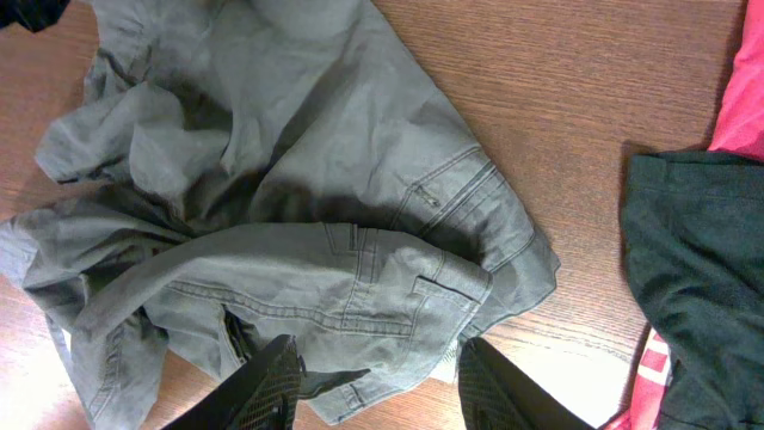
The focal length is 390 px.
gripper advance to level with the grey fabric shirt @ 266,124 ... 9.7 in
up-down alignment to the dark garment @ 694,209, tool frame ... down: 1.6 in
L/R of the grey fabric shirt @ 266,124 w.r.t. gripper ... left
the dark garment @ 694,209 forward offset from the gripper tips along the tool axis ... 7.1 in
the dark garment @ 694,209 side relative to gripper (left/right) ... right
